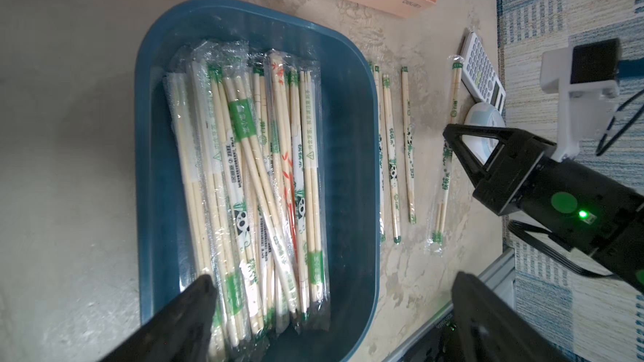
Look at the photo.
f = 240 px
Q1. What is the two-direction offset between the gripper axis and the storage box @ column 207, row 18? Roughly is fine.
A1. left 8 cm, up 9 cm

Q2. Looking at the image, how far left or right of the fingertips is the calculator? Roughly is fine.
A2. right 25 cm

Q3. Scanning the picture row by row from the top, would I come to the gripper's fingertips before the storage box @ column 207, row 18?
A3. no

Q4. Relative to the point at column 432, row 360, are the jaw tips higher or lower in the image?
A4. higher

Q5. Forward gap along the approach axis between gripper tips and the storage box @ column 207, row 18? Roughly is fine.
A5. approximately 9 cm

